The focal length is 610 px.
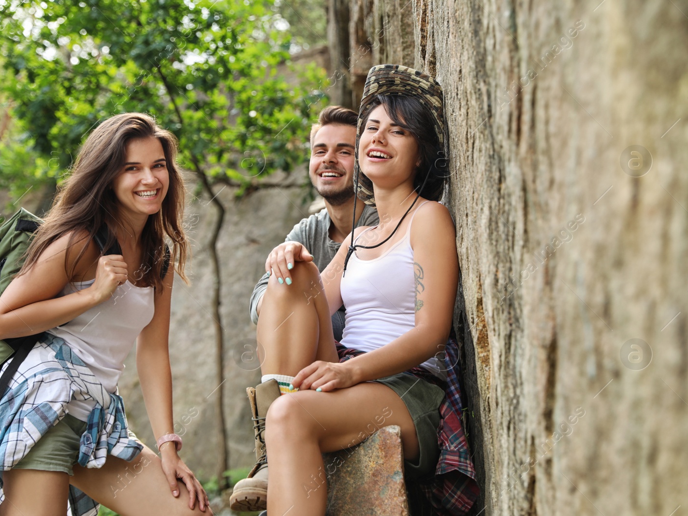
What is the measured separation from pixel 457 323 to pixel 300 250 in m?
0.86

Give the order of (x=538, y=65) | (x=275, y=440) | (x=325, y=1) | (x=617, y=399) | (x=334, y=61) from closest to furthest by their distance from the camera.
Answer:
1. (x=617, y=399)
2. (x=538, y=65)
3. (x=275, y=440)
4. (x=334, y=61)
5. (x=325, y=1)

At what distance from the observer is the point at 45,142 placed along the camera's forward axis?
5.52 meters

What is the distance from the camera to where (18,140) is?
18.7 ft

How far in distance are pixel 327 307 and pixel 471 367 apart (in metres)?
0.60

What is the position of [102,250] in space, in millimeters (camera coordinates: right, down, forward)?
(-952, -29, 2406)

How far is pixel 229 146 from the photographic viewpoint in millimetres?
6114

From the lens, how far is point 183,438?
294 inches

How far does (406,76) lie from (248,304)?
5.41 meters

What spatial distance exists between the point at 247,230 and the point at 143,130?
17.6 ft

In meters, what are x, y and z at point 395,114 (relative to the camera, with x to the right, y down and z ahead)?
(0.22, -0.61, 2.58)

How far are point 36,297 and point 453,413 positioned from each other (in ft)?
5.24

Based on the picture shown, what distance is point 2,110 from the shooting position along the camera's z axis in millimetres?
12212

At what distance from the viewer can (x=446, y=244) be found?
227cm

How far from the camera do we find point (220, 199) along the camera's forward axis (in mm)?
8491

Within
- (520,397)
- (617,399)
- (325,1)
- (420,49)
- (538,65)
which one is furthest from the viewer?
(325,1)

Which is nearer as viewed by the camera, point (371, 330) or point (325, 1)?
point (371, 330)

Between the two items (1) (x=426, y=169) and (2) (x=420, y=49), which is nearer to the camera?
(1) (x=426, y=169)

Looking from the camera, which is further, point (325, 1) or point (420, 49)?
point (325, 1)

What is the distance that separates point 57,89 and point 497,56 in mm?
5266

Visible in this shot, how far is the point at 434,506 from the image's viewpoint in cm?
225

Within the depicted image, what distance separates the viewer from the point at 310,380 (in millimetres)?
2045

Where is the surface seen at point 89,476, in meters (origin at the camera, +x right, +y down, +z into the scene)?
(-0.99, 0.85, 2.37)
